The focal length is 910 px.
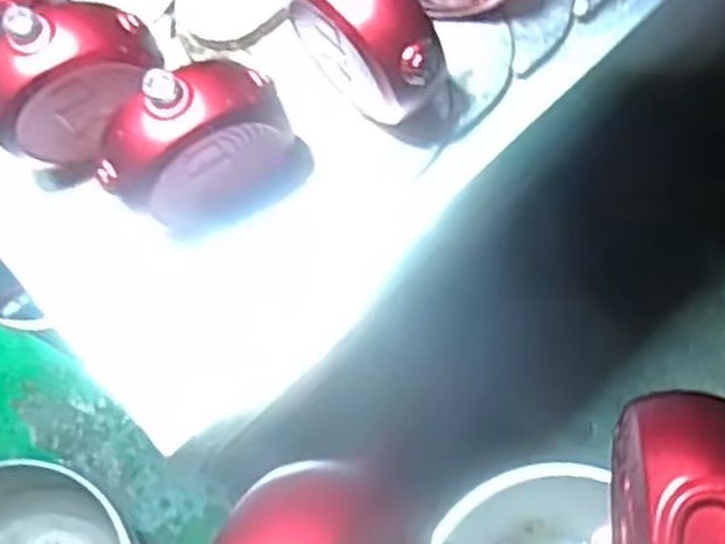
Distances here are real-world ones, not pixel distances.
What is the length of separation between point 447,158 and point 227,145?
473 millimetres

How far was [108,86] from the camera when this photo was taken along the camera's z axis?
0.69 m

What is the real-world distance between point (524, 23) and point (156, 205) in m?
0.34

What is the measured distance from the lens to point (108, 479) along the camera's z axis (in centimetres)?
139.3

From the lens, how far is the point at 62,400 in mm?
1431

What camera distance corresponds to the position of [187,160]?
0.63 meters

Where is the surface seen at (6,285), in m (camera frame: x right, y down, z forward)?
(-0.312, 0.010, 0.823)

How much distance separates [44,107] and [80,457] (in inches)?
33.64

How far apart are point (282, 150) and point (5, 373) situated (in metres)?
0.93

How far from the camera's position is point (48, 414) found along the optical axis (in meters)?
1.43

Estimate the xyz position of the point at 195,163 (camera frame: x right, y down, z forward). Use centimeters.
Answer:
(-11.5, -7.6, 63.5)

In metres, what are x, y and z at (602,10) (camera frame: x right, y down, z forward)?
(0.205, -0.224, 0.754)

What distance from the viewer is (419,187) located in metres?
1.03

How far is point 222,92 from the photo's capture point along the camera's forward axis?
0.62m

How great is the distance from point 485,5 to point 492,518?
0.77m

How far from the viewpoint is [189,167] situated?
634 mm

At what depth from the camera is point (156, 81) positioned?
1.952 ft
